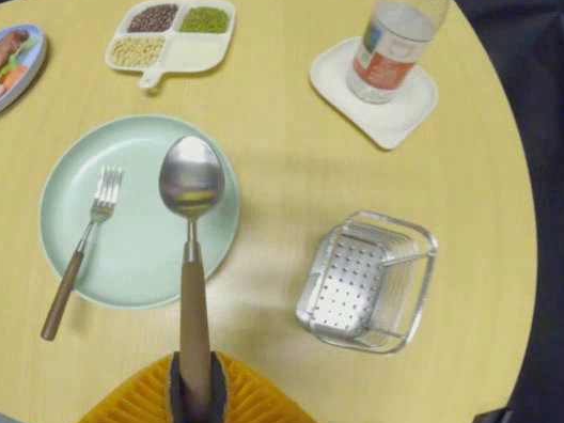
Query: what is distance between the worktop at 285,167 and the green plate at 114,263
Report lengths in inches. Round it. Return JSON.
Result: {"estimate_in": 8}
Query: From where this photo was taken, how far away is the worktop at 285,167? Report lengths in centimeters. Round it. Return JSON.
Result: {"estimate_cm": 34}
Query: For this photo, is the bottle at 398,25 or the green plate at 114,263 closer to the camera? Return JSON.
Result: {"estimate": "bottle"}
